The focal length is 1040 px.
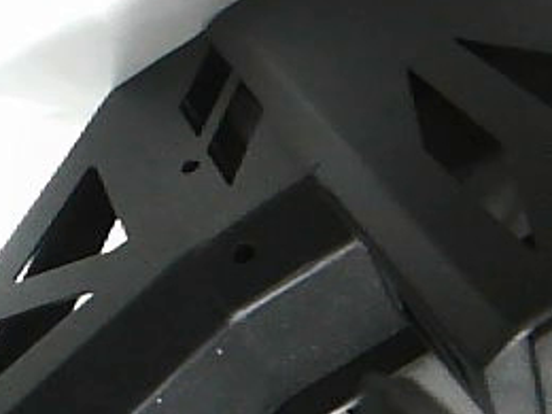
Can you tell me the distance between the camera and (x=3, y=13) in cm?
36.2

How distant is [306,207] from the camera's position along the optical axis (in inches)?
12.14

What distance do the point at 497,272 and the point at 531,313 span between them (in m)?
0.015

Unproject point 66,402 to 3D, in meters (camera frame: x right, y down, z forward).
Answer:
(-0.057, 0.054, 0.286)

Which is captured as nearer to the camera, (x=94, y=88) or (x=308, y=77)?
(x=308, y=77)

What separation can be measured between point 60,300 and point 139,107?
0.094 m

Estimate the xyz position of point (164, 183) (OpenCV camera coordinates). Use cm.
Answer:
(-3.7, -0.8, 34.4)

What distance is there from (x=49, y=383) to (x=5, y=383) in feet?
0.052

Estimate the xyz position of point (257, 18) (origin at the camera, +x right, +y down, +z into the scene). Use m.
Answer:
(-0.006, -0.068, 0.377)

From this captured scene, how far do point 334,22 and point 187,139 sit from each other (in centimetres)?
6.2

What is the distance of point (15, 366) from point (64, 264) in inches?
2.60

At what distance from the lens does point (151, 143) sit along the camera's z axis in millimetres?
366

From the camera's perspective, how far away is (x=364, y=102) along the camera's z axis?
0.309m

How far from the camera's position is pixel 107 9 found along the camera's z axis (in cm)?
37.6

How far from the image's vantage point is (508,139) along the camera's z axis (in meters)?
0.268

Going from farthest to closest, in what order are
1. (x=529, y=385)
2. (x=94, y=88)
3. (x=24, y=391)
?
(x=94, y=88) > (x=24, y=391) > (x=529, y=385)

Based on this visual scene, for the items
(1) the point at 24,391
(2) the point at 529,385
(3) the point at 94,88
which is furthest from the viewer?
(3) the point at 94,88

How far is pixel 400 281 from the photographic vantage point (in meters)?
0.277

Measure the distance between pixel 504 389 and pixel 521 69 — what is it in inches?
3.73

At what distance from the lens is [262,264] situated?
304 millimetres

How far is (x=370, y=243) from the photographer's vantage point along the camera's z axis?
0.937ft

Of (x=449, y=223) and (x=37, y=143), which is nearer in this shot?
(x=449, y=223)

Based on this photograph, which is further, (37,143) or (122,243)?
(37,143)
